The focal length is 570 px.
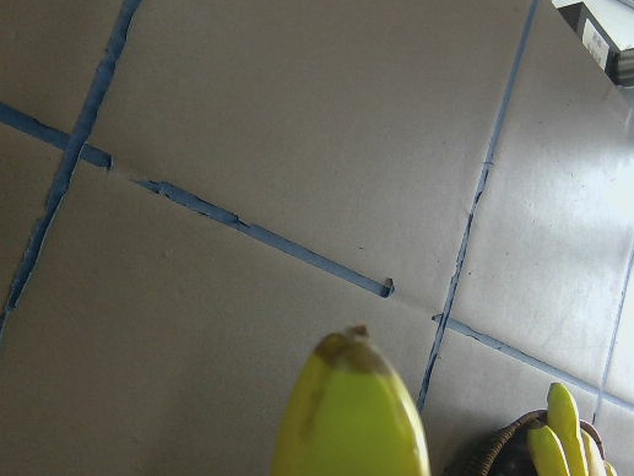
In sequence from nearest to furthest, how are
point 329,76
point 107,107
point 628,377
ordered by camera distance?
1. point 107,107
2. point 329,76
3. point 628,377

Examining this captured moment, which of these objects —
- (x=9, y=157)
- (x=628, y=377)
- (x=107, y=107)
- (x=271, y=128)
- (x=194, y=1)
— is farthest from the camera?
(x=628, y=377)

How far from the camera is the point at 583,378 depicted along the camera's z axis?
79.4cm

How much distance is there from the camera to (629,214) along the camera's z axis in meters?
0.86

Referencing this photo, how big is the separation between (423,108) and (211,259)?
0.27m

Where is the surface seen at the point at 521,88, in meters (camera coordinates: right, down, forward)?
(0.231, -0.168, 0.658)

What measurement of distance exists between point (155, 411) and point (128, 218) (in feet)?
0.44

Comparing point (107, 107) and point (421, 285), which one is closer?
point (107, 107)

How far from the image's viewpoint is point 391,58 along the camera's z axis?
0.52 metres

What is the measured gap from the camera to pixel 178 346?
1.293 ft

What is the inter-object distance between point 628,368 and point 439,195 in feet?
1.77

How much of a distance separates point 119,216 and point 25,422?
5.36 inches

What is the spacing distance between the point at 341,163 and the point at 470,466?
0.36m

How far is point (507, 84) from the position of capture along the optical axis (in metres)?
0.64

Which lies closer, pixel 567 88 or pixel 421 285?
pixel 421 285

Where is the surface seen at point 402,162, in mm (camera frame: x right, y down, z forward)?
(79, -70, 535)

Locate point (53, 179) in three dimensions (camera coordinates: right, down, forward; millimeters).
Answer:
(-157, -35, 336)

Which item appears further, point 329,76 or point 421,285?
point 421,285

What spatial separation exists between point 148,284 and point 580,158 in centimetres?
60.6

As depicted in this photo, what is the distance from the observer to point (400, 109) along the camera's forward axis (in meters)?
0.53

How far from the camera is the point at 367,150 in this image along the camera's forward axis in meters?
0.50

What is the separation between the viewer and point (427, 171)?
1.834ft

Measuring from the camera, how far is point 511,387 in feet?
2.22
